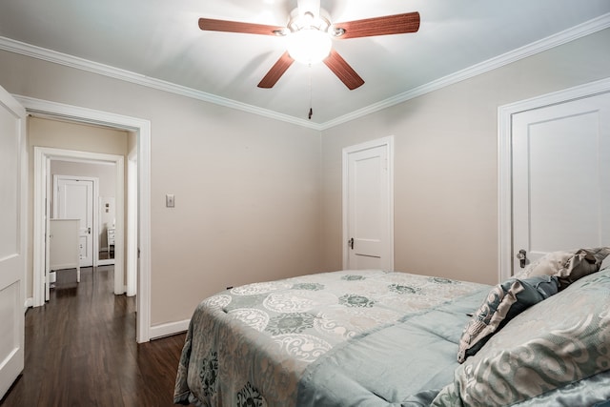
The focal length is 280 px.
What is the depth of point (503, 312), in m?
0.912
